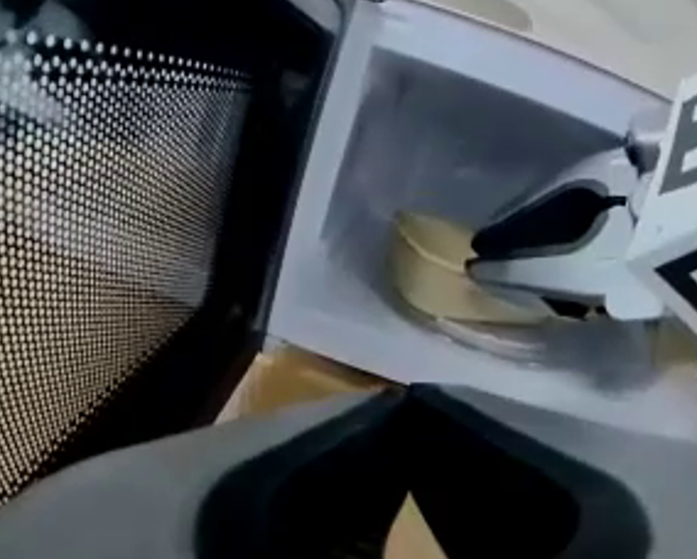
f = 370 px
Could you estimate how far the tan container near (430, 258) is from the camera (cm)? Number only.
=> 26.4
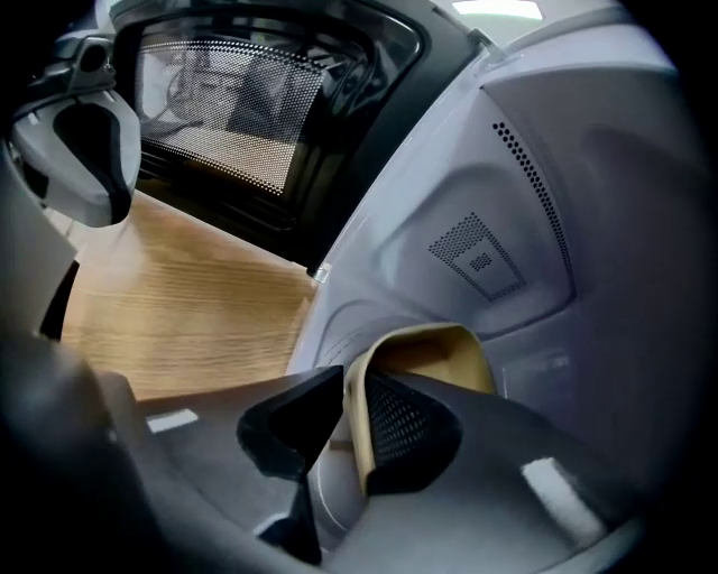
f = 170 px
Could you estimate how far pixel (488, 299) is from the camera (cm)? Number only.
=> 19.2
